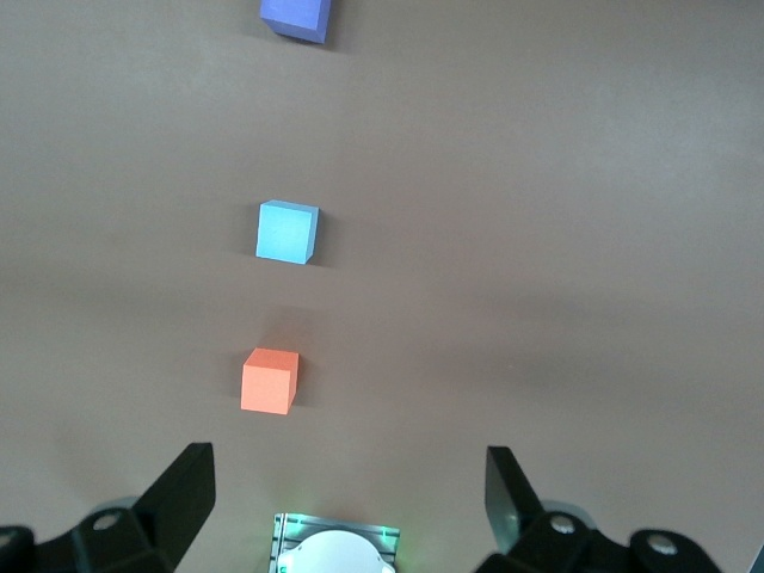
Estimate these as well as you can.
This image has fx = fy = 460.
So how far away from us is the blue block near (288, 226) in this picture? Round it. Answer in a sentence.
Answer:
The estimated depth of the blue block near (288, 226) from the camera is 53 cm.
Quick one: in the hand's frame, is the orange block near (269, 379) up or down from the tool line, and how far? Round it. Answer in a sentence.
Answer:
For the arm to point straight at the orange block near (269, 379), its up/down shift in the gripper frame is 10 cm down.
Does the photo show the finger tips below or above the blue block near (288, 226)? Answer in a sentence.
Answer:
In the photo, the finger tips are below the blue block near (288, 226).
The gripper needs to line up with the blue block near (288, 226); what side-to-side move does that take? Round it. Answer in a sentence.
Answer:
The lateral offset of the blue block near (288, 226) from the gripper fingertips is 10 cm left.
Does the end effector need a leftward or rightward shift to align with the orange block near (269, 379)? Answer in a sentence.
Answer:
The orange block near (269, 379) lies to the gripper's left.
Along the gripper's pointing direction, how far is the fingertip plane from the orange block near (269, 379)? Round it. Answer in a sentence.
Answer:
Along the tool axis, the orange block near (269, 379) sits beyond the tool tip by 41 cm.
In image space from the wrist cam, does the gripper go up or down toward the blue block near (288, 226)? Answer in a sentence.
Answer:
To aim directly at the blue block near (288, 226), the end effector must shift, in its own camera frame, up.
